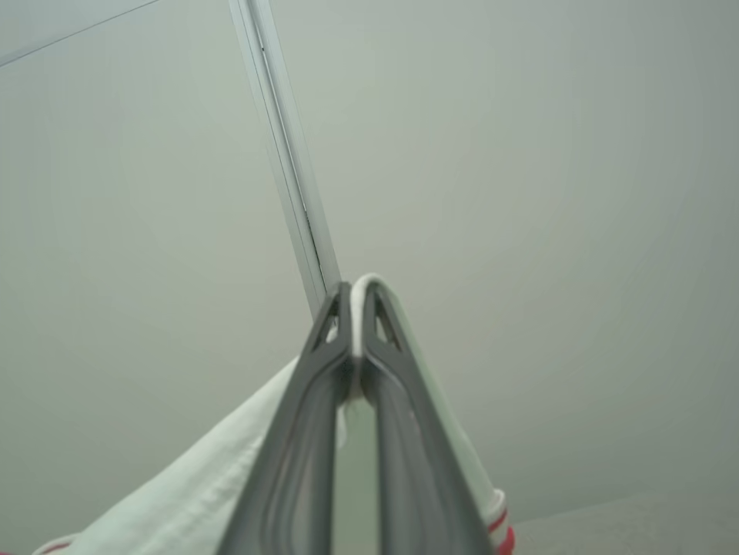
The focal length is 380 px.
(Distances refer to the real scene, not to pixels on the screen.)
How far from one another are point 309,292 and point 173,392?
1.106 ft

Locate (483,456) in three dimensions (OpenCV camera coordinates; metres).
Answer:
(0.202, 0.318, 0.676)

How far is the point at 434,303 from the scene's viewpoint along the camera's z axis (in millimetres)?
675

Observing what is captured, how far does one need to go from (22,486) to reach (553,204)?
1216mm

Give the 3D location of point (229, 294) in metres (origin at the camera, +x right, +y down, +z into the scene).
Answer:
(-0.265, 0.030, 0.707)

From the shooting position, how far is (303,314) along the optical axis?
69.7cm

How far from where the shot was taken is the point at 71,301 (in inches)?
28.84

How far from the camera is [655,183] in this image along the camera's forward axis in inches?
24.37

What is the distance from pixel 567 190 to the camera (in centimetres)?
63.5

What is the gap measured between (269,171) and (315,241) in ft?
0.501

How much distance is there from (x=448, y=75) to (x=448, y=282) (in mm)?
353

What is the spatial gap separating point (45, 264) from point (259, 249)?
454 millimetres

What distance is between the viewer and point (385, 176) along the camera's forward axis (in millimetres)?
666

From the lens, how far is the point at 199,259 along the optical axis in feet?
2.324

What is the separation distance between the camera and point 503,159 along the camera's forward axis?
2.107ft

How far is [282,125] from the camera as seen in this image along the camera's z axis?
67.3cm

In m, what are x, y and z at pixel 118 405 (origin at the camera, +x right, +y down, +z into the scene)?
(-0.501, 0.254, 0.735)

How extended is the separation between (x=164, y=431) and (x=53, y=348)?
287mm
